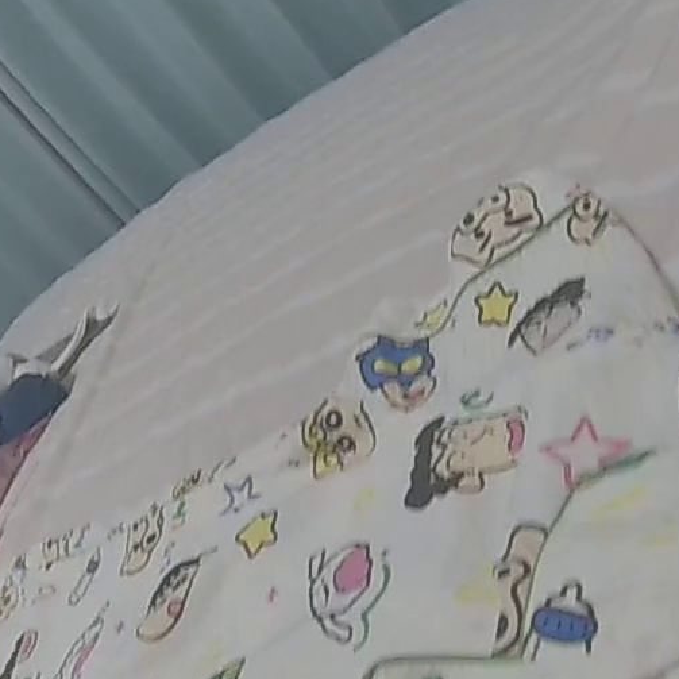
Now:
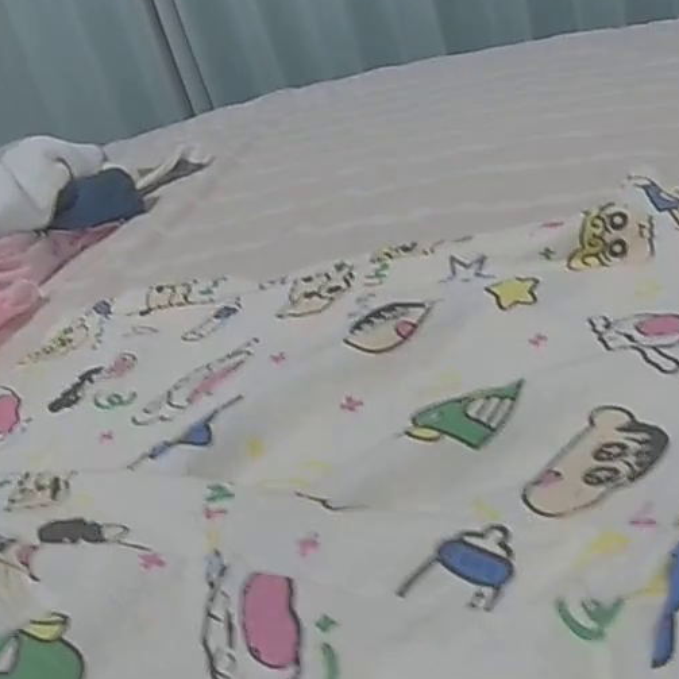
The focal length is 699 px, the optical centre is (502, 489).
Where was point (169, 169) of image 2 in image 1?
[82, 333]
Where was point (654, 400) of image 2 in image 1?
[330, 678]
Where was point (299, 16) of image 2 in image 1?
[179, 90]
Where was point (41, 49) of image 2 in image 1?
out of view
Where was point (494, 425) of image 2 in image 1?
out of view
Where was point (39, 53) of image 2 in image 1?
out of view
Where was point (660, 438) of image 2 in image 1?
out of view
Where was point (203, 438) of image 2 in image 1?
out of view
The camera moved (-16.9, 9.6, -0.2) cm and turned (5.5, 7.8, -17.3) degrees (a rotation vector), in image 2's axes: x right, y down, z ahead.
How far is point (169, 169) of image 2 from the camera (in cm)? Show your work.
Match in image 1: (82, 333)
Lens distortion: too large to triangulate
Estimated depth ~ 77.2 cm
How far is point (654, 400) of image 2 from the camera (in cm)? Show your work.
Match in image 1: (330, 678)
Lens distortion: small
With the camera's turn undone = (330, 678) rotated by (-5.5, -7.8, 17.3) degrees = (156, 682)
Shift in x = 156 - 654 = -498 px
Pixels from centre = 156 - 502 = -346 px
Depth = (focal length * move right - pixels from centre * move ahead) / shift = (699 * (-16.9) - (-346) * (-0.2)) / (-498) = (-11813.1 - 69.2) / (-498) = -11882.3 / (-498) = 23.9 cm
